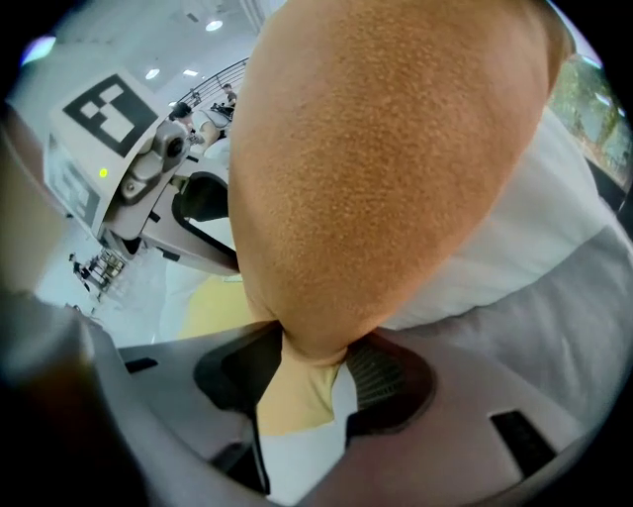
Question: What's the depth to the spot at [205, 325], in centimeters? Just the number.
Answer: 27.9

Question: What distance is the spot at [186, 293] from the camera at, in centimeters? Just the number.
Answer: 35.1

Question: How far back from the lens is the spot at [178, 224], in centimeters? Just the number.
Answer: 9.1

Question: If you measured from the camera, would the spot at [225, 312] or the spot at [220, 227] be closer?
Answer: spot at [225, 312]

